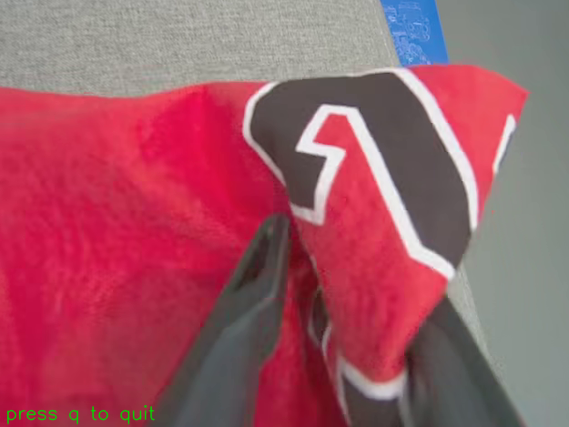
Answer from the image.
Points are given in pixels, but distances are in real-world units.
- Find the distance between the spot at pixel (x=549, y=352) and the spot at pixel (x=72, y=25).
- 31.8 in
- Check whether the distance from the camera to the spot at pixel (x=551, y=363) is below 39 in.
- yes
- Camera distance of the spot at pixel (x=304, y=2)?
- 8.5 in
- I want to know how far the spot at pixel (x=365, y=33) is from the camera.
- 8.8 in
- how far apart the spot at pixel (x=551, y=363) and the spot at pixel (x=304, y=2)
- 29.4 in
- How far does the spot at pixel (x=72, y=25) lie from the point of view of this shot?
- 7.0 in
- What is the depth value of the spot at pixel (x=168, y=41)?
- 7.4 in
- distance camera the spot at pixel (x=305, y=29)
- 8.3 in
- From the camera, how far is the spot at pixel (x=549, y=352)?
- 28.2 in
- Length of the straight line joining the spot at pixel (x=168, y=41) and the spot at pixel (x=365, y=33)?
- 3.9 in
